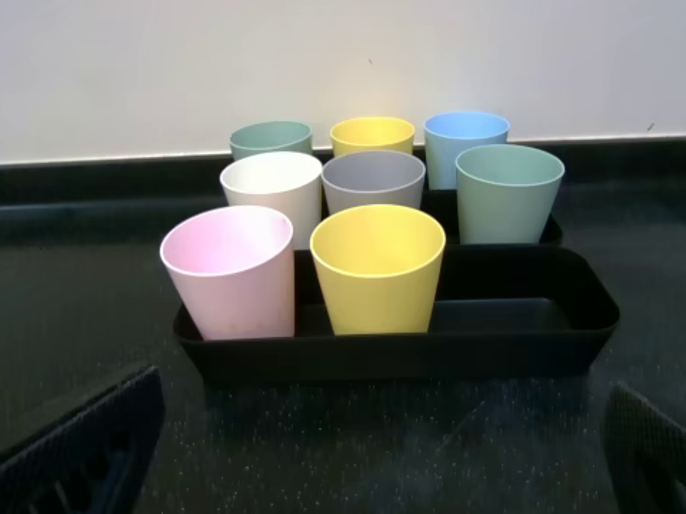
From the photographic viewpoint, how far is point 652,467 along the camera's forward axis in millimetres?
71

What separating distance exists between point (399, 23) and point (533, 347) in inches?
12.33

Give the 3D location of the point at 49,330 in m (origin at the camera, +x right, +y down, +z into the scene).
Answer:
(-0.218, 0.055, 0.349)

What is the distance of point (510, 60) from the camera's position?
1.408 feet

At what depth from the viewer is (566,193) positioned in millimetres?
466

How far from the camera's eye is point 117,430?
0.091 meters

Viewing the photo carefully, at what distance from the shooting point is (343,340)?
10.11 inches

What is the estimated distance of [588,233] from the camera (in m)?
0.406

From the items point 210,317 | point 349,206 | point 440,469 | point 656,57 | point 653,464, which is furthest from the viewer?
point 656,57

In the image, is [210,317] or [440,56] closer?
[210,317]

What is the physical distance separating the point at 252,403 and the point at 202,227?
109 mm

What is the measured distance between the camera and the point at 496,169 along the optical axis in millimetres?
359

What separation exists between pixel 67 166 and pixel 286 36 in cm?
27.4

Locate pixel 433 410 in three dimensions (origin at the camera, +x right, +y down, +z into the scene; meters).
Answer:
(0.052, 0.088, 0.263)

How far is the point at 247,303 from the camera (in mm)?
253

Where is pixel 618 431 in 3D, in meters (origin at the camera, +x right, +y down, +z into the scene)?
(0.051, 0.032, 0.083)

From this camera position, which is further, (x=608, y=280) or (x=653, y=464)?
(x=608, y=280)

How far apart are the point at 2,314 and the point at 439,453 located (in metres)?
0.347

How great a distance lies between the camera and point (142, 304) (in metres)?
0.366

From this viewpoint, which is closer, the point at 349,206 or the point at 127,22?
the point at 349,206

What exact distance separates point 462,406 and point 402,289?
82 millimetres

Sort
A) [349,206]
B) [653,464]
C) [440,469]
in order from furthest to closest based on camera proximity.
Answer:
[349,206]
[440,469]
[653,464]

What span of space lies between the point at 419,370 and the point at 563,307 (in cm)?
12.2
